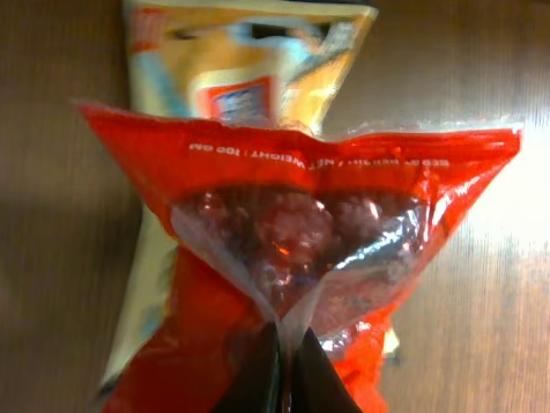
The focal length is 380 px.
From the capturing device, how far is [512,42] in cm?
25.4

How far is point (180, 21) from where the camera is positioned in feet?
0.669

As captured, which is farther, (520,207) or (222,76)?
(520,207)

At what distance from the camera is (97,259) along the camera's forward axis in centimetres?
21.6

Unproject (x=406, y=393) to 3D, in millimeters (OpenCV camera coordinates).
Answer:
(86, 123, 242)

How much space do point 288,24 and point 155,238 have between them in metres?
0.141

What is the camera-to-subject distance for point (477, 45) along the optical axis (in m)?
0.250

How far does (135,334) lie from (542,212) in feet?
0.902

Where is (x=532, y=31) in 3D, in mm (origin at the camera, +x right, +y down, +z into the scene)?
(181, -123, 256)

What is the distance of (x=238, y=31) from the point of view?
20.7 cm

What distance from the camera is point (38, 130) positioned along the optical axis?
0.212 metres

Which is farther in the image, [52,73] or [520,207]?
[520,207]

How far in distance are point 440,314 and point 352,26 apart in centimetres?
19.3

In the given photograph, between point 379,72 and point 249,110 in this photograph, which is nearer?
point 249,110

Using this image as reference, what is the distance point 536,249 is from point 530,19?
16.2 centimetres

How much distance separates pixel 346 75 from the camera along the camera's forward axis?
0.777ft

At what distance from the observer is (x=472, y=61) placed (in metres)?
0.249

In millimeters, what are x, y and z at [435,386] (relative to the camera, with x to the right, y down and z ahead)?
(107, 120, 245)

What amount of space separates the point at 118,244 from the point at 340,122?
15.3 centimetres

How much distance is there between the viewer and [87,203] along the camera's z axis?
0.708 feet

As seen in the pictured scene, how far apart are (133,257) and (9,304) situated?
0.230 ft
